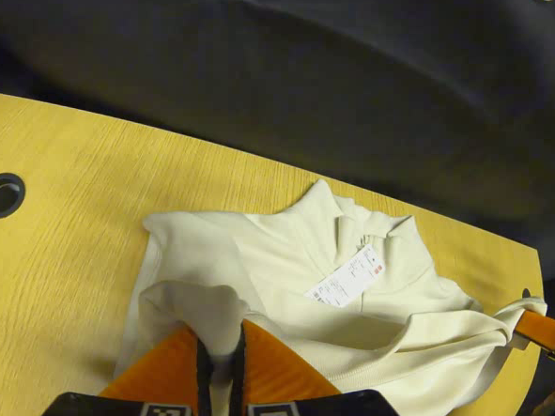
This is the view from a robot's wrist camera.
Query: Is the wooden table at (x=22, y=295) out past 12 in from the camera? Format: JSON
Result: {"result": false}
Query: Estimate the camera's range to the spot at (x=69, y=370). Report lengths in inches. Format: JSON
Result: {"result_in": 6.8}
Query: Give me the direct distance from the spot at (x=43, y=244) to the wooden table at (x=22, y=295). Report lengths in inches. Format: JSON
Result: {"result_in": 2.4}
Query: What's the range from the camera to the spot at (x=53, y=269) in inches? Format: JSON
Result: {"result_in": 8.3}
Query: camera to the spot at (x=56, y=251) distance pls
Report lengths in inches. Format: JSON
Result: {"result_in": 8.6}
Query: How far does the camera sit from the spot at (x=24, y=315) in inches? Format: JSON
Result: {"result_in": 7.0}
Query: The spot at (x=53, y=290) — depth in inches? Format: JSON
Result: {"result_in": 7.9}
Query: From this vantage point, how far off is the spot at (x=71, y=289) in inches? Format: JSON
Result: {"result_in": 8.3}
